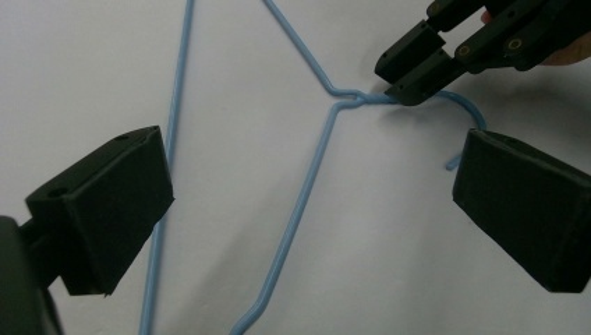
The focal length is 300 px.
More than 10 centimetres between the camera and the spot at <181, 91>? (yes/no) yes
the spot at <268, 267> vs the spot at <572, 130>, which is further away The spot at <572, 130>.
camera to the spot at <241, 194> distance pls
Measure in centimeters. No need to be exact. 16 centimetres, roughly.
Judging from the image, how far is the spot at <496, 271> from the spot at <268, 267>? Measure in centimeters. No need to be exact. Just about 12 centimetres.
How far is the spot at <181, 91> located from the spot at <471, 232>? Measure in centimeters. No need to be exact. My estimate is 19 centimetres.
